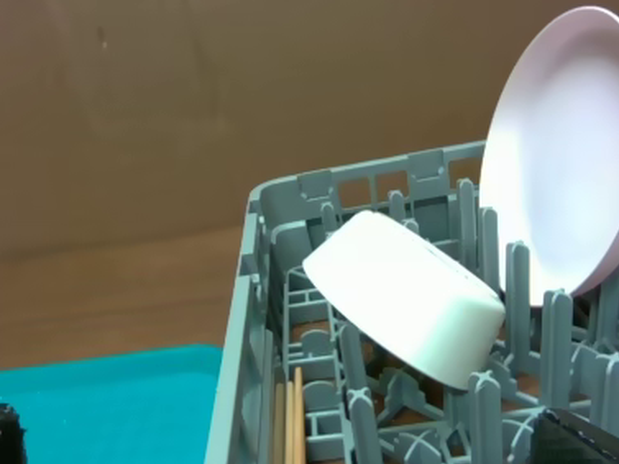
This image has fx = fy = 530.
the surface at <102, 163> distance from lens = 0.63 metres
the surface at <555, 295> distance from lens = 0.27 metres
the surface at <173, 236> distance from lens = 0.66 metres
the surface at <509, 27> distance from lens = 0.55 metres
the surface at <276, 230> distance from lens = 0.47 metres
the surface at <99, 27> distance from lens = 0.56 metres
